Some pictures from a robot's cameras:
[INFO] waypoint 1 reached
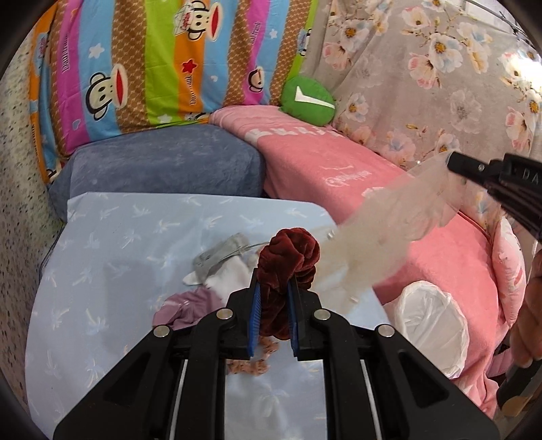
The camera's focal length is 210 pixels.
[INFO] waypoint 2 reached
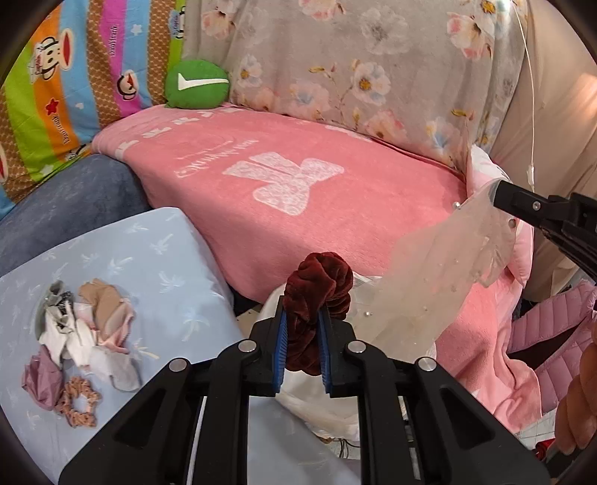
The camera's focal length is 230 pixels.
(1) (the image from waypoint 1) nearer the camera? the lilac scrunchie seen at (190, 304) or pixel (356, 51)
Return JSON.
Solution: {"result": "lilac scrunchie seen at (190, 304)"}
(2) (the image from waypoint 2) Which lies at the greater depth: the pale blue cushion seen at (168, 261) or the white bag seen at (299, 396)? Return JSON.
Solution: {"result": "pale blue cushion"}
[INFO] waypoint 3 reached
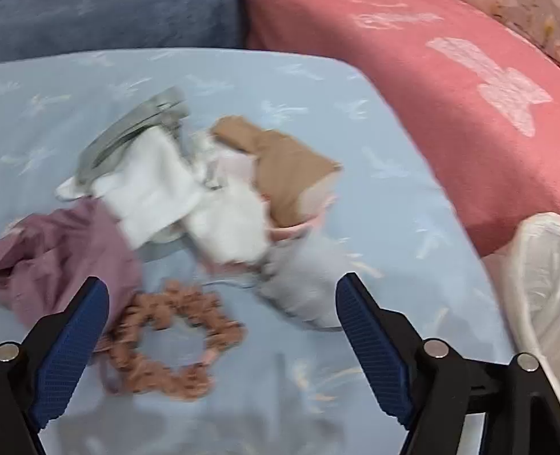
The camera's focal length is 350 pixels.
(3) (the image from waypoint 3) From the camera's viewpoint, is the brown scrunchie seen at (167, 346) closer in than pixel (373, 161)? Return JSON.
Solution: {"result": true}
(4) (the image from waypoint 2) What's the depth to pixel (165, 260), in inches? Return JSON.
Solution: {"result_in": 13.2}
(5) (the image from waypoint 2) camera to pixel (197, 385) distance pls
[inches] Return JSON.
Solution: {"result_in": 2.4}
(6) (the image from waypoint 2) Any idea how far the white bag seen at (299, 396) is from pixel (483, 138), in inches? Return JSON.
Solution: {"result_in": 37.1}
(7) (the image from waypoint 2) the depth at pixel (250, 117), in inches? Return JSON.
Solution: {"result_in": 33.4}
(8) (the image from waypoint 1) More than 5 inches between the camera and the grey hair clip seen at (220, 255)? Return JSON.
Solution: {"result": true}
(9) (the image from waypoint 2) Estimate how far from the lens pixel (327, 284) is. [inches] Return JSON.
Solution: {"result_in": 4.7}
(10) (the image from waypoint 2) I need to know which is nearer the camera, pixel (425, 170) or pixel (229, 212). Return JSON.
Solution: {"result": "pixel (229, 212)"}
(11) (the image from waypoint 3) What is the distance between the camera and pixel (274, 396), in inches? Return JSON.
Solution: {"result_in": 7.6}
